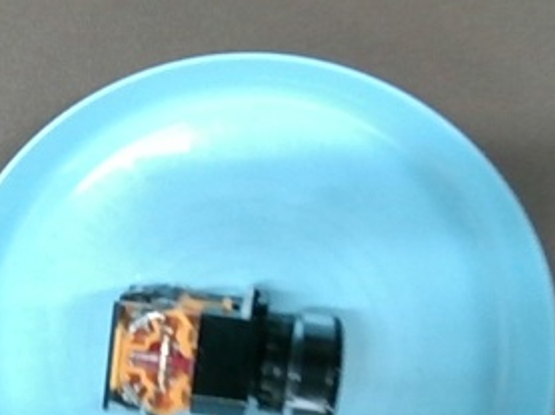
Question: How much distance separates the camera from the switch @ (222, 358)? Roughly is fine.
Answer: That's 0.21 meters.

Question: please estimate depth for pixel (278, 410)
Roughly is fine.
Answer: Around 0.22 meters.

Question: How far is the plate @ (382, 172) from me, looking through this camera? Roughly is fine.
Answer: Somewhere near 0.24 meters.

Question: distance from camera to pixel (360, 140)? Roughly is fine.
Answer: Around 0.23 meters.

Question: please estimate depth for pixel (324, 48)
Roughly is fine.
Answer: Pixel (324, 48) sits about 0.24 meters away.

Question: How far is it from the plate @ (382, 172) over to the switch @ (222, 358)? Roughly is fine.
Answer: I get 0.07 meters.

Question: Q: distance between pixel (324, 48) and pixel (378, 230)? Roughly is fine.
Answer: 0.06 meters or so.

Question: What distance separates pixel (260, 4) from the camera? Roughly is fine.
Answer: 0.24 meters, roughly.

